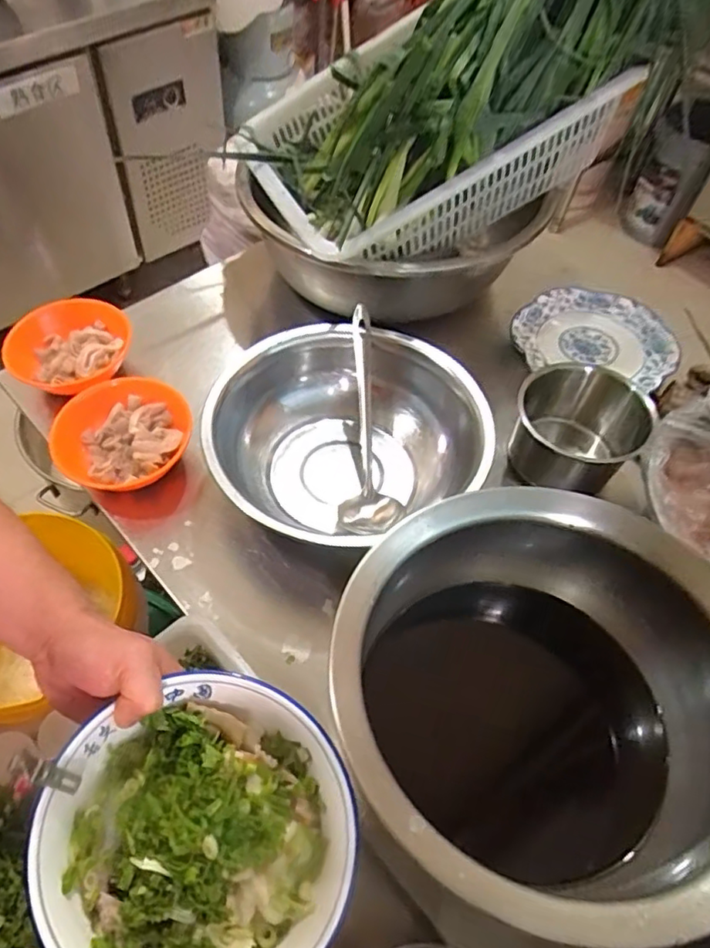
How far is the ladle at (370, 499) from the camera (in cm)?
64.7
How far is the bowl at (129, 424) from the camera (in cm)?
65.9
